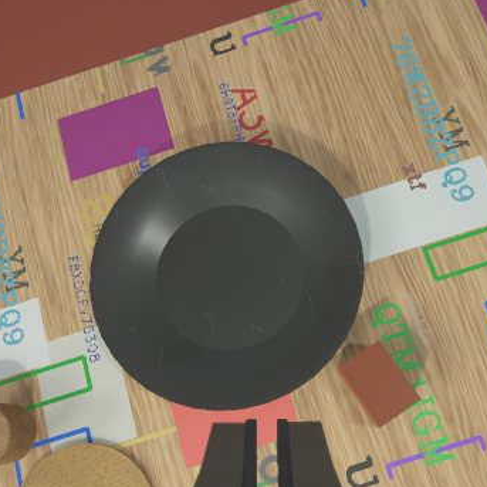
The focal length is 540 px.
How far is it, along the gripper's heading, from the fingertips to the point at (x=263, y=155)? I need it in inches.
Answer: 10.3 inches
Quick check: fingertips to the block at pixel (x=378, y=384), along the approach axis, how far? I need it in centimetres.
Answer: 17.0 centimetres
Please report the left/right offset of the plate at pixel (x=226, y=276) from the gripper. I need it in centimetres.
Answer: left: 2.5 centimetres
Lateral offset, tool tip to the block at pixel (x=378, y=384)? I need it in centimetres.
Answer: right: 6.2 centimetres
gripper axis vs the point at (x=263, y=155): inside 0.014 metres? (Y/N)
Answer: N
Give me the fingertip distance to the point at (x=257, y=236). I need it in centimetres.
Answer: 25.0 centimetres
